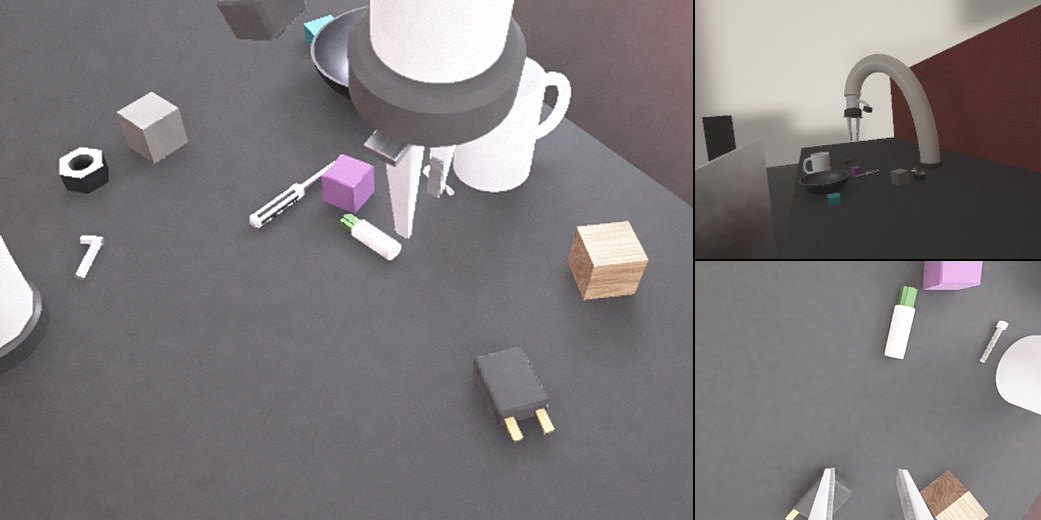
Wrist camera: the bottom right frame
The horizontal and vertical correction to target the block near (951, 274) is 6.7 centimeters right and 9.7 centimeters up.
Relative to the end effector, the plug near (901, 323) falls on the right.
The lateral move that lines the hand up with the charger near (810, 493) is 4.5 centimeters left.
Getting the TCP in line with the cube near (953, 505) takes 9.0 centimeters right and 9.9 centimeters down.
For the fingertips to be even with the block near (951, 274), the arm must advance 11.0 centimeters.
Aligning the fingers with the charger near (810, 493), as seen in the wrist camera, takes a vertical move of 8.6 centimeters down.
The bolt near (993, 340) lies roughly 19.2 centimeters from the fingertips.
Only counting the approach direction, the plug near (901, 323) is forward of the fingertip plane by 12.0 centimeters.
